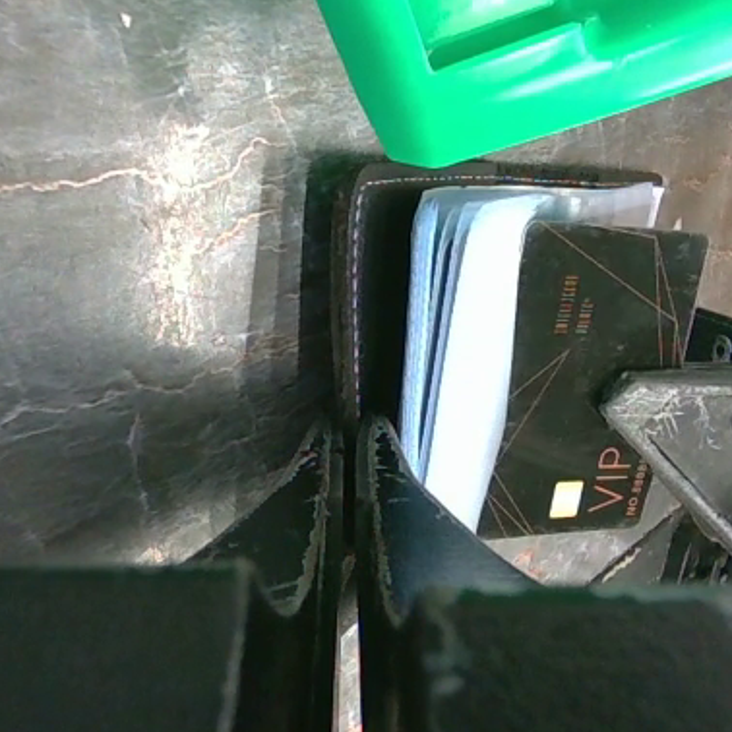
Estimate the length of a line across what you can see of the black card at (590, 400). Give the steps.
True size ≈ 8.2 cm
Endpoints: (570, 529), (618, 229)
Apparent size = √((618 − 570)² + (529 − 229)²) = 304 px
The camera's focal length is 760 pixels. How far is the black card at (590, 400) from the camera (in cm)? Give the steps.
Depth = focal length × true size ÷ apparent size = 760 × 8.2 ÷ 304 = 20.5 cm
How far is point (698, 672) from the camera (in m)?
0.03
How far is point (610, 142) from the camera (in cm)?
21.5
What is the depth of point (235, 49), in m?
0.11
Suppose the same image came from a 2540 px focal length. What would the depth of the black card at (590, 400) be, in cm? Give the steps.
Depth = focal length × true size ÷ apparent size = 2540 × 8.2 ÷ 304 = 68.5 cm
